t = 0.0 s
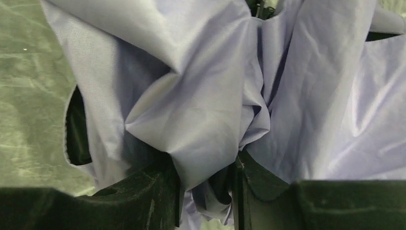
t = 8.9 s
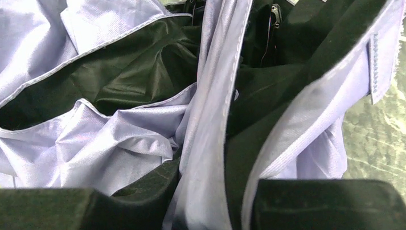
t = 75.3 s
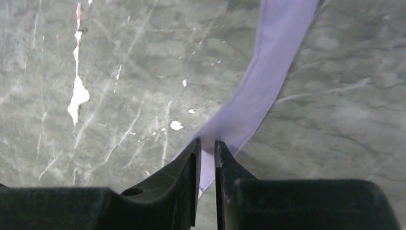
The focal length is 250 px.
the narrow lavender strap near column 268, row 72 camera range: 13.0 cm
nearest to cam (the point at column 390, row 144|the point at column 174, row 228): the point at column 174, row 228
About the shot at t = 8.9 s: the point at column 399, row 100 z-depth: 17.4 cm
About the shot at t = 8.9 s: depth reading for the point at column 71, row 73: 15.9 cm
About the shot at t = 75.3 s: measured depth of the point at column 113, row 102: 17.6 cm
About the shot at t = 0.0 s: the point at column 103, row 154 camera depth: 11.0 cm
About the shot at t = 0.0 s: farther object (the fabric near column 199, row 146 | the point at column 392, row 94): the point at column 392, row 94
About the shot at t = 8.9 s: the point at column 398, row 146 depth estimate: 17.6 cm
